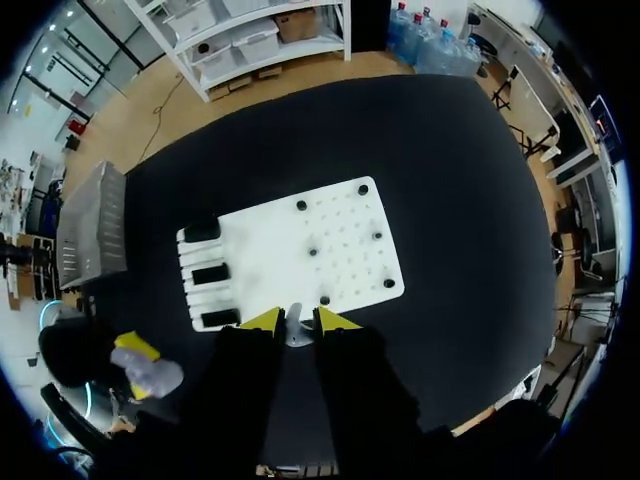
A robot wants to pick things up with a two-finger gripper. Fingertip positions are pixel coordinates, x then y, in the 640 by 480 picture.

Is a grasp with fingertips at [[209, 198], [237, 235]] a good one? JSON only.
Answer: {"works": false, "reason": "slips"}

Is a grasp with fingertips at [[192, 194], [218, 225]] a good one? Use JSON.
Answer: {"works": false, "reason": "finger_hits_object"}

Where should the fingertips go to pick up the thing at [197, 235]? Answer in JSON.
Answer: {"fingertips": [[205, 216], [208, 249]]}

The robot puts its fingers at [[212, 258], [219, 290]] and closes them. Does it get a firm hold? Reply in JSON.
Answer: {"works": true}

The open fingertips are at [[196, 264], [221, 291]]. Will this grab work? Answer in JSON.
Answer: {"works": true}

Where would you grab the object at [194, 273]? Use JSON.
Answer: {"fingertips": [[210, 259], [218, 290]]}

